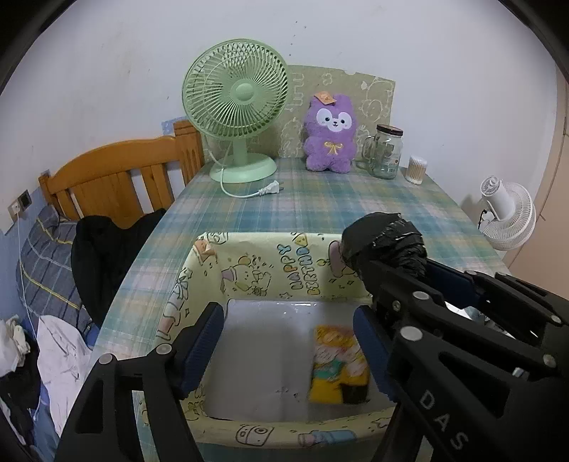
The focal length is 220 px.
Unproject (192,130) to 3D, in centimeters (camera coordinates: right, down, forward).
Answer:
(-26.4, -33.1, 51.0)

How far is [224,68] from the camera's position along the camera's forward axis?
280mm

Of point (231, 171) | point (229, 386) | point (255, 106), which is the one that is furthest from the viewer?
point (231, 171)

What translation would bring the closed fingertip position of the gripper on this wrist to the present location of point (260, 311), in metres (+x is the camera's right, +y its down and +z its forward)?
(-0.028, 0.033, 0.098)

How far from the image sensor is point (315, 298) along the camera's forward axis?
227mm

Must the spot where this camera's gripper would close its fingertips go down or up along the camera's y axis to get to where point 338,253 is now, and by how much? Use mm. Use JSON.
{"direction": "up", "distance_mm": 31}

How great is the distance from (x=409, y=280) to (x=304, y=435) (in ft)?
0.293

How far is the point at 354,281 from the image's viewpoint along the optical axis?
210 mm

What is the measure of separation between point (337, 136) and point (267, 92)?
0.691 ft

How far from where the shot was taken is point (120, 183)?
0.603m

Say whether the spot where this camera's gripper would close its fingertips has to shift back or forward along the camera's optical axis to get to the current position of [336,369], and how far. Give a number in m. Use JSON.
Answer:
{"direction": "forward", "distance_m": 0.029}

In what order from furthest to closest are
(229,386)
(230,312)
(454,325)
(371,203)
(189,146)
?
(189,146) → (371,203) → (230,312) → (229,386) → (454,325)

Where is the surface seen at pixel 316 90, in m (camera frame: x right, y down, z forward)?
(0.081, -0.431, 0.478)

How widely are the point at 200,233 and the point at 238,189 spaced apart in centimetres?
15.5

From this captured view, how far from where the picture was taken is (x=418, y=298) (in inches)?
2.88

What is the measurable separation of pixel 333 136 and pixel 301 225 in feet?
0.912

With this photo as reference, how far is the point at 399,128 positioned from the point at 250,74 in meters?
0.474

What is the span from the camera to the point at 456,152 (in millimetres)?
556

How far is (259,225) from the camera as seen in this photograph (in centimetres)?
36.1

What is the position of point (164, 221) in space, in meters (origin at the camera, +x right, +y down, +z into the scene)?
(-0.233, -0.053, 0.371)

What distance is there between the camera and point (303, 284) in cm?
21.4

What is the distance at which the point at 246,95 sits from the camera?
319 millimetres

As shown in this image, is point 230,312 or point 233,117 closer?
point 230,312

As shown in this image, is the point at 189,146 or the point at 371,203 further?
the point at 189,146

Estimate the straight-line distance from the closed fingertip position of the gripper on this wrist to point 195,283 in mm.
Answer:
79

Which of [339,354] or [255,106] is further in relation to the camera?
[255,106]

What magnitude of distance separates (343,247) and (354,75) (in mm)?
572
